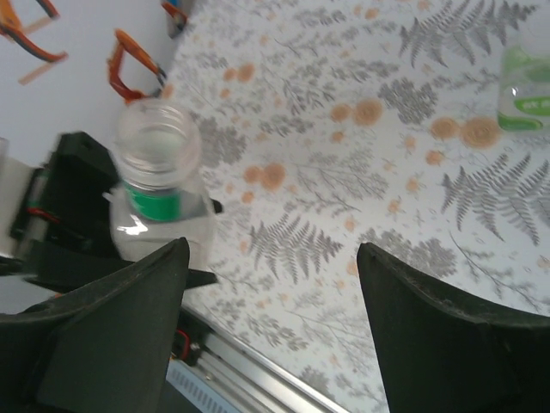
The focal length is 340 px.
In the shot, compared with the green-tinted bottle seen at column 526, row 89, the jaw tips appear lower.
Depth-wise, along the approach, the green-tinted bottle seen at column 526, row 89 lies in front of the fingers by 0.188 metres.
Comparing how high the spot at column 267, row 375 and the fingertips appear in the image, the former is lower.
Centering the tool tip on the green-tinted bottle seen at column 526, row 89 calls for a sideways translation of 0.221 metres right.
